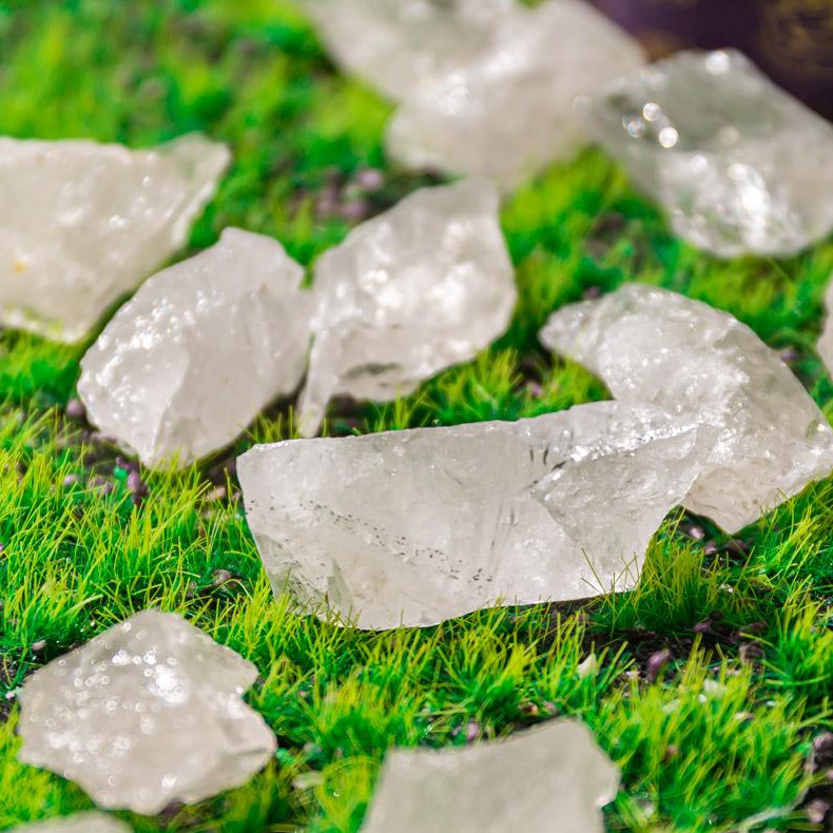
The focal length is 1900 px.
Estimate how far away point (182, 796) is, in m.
0.173
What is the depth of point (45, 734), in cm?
17.3
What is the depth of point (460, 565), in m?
0.187
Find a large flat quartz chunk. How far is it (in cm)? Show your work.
Pixel: (466, 512)
Edge pixels: (254, 538), (694, 478)
Span in pixels = √((694 − 254)² + (538 − 478)²) = 444 px
Real span ≈ 4.4 cm
Depth = focal length × real span / span in pixels = 1900 × 4.4 / 444 = 18.8 cm
